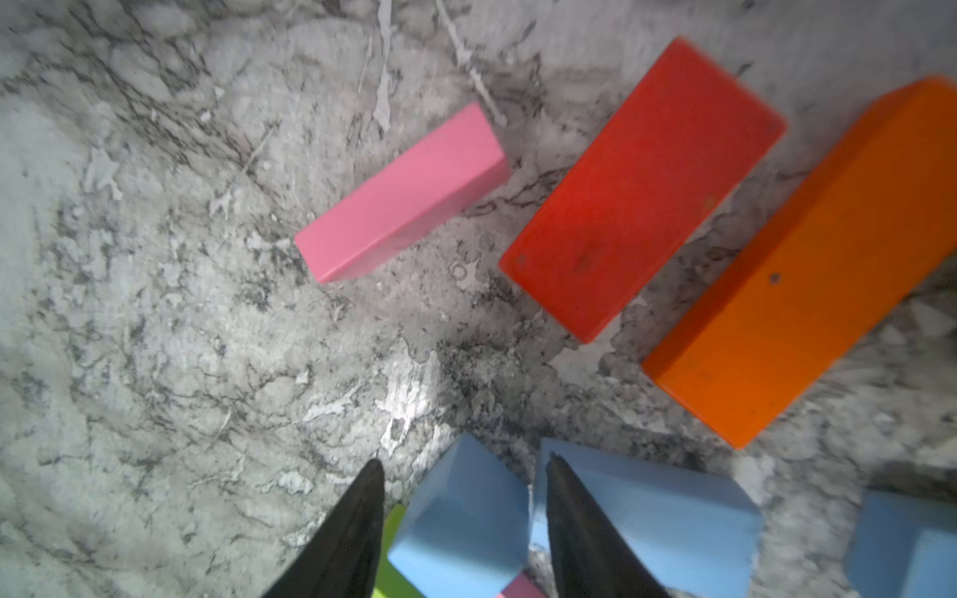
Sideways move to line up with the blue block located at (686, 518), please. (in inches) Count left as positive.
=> -2.5
